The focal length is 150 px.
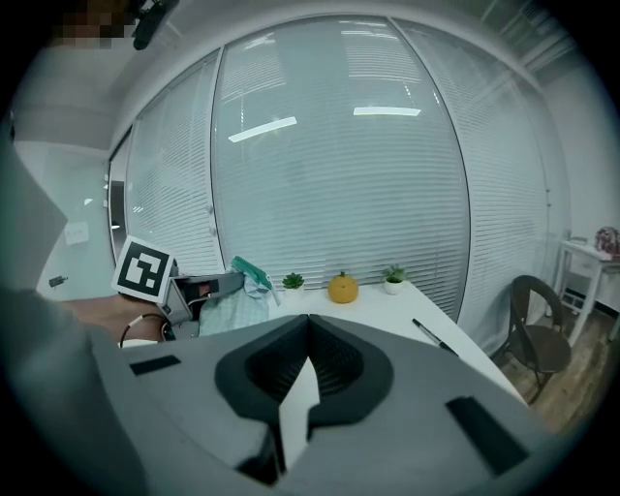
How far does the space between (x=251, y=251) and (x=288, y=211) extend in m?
0.226

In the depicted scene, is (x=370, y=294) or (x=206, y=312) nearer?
(x=206, y=312)

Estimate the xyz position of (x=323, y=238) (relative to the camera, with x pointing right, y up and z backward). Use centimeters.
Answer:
(4.5, 2.7, -53.9)

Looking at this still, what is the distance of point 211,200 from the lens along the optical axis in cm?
54.9

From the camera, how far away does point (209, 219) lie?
563 millimetres

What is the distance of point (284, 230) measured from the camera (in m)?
0.551

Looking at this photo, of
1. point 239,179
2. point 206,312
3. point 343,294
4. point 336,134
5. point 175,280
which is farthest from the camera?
point 239,179

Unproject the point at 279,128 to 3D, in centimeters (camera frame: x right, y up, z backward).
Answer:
(-12.4, 46.7, -48.1)

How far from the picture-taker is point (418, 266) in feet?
1.659

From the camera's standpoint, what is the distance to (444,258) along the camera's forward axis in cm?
47.8

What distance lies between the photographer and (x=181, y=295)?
0.453 feet

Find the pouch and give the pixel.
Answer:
(232,311)

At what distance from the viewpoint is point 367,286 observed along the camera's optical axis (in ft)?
1.652

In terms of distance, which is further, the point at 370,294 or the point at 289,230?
the point at 289,230

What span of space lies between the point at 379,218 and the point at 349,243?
0.144 m

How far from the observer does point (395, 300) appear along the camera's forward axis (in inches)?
15.08

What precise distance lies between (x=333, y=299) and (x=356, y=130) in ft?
1.989
